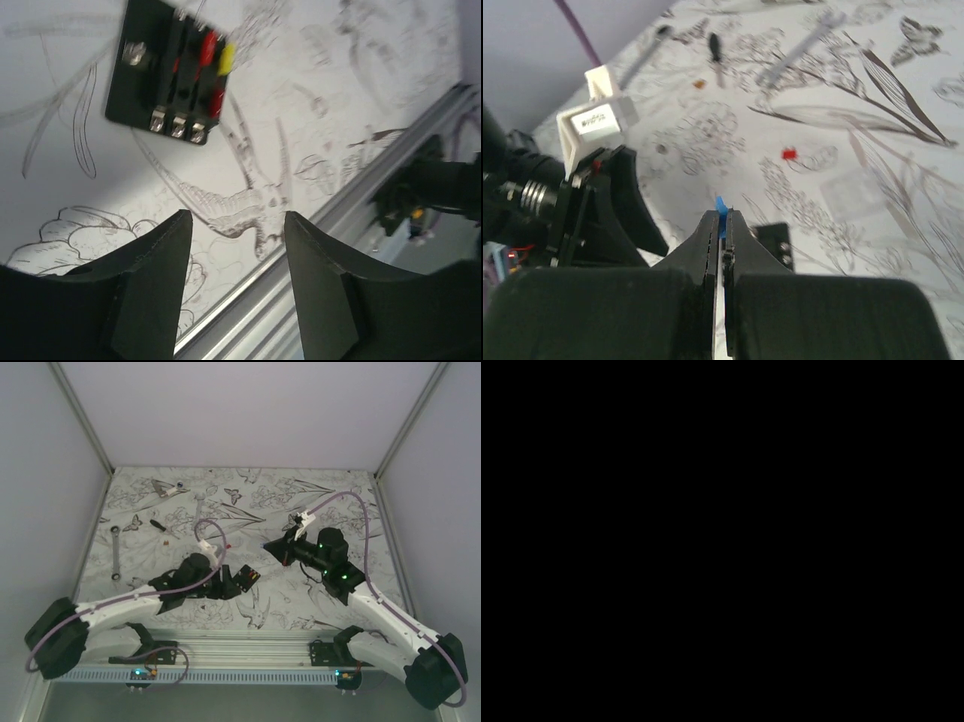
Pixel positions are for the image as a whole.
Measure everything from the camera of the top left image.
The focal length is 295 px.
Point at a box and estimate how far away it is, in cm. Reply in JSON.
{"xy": [150, 82], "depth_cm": 18.4}
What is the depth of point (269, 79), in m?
0.253
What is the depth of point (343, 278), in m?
0.064
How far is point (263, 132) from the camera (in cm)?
25.5
